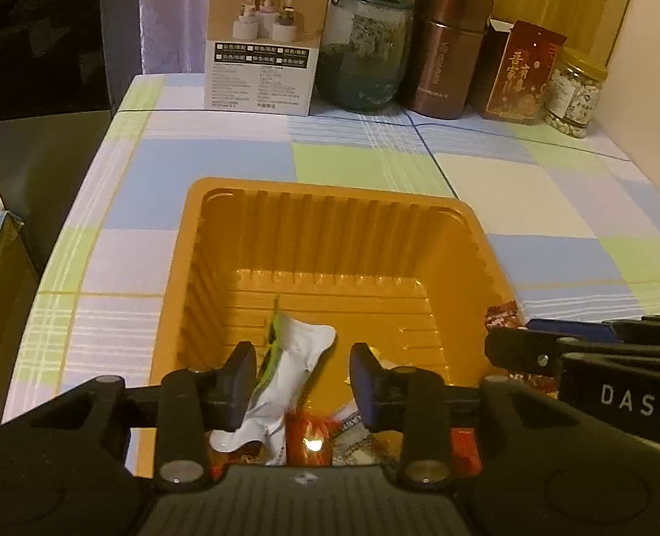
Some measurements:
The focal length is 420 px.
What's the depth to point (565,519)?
It's roughly 1.8 inches from the lens.
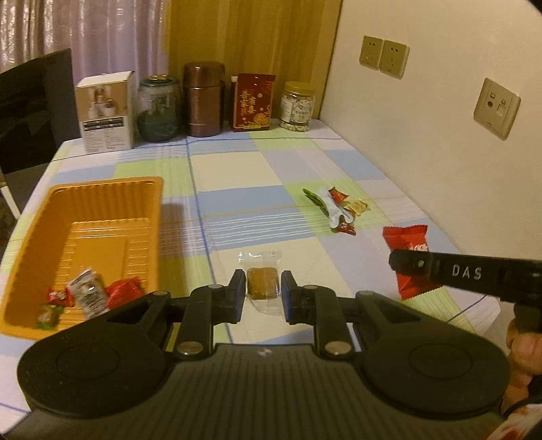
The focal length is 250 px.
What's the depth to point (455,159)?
It's roughly 15.7 inches from the lens.
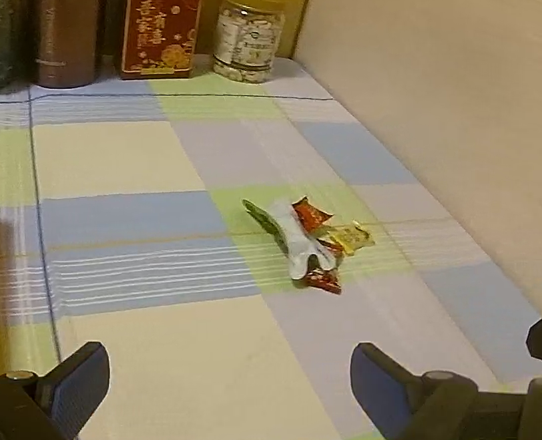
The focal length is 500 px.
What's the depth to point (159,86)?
It's roughly 26.9 inches from the lens.
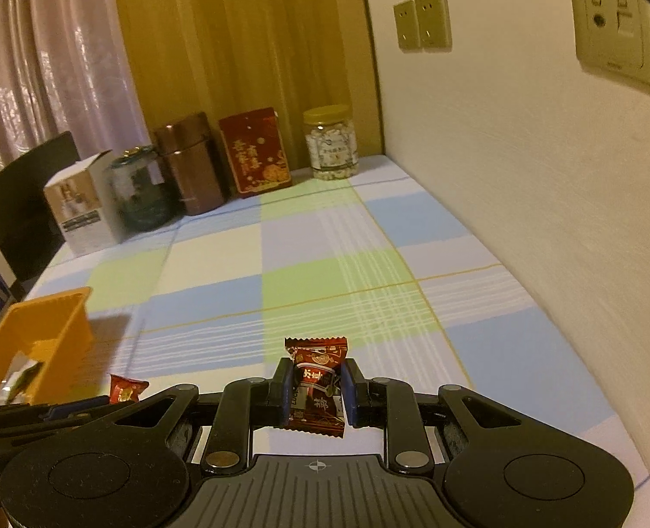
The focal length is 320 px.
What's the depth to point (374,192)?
It's roughly 22.1 inches from the lens.
